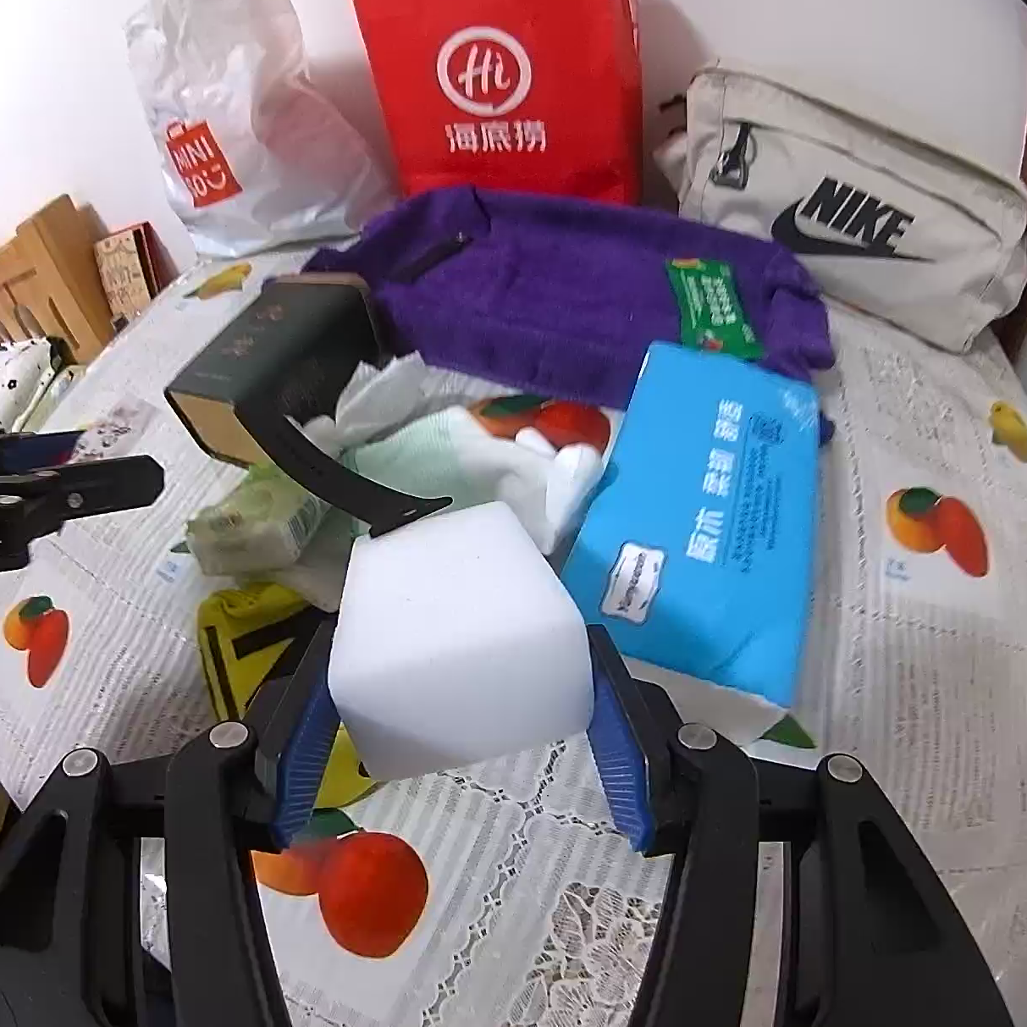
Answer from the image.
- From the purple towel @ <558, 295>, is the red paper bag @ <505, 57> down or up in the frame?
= up
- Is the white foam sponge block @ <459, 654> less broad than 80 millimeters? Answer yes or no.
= Yes.
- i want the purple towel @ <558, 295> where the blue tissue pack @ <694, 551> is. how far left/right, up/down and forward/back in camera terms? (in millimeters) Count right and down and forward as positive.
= +7, +165, -193
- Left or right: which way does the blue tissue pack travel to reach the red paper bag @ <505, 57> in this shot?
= left
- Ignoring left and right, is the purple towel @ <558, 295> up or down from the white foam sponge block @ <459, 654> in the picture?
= up
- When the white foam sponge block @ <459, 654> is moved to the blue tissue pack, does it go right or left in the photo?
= right
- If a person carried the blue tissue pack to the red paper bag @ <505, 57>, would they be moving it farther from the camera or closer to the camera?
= farther
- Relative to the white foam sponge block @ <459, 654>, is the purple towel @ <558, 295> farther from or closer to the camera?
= farther
